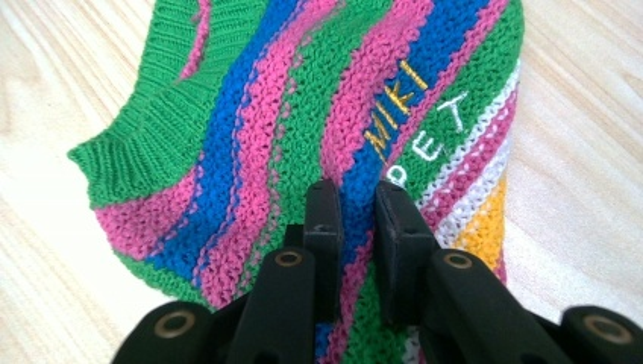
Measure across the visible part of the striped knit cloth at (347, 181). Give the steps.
Actual size ≈ 12.2 cm
Edge pixels: (88, 181), (504, 181)
Apparent size = 504 − 88 = 416 px
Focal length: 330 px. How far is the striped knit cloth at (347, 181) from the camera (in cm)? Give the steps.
Depth = focal length × actual size ÷ apparent size = 330 × 12.2 ÷ 416 = 9.7 cm
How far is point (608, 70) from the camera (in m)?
0.12
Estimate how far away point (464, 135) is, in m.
0.09
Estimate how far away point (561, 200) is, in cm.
11.7
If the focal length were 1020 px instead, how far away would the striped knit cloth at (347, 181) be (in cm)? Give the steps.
Depth = focal length × actual size ÷ apparent size = 1020 × 12.2 ÷ 416 = 29.9 cm
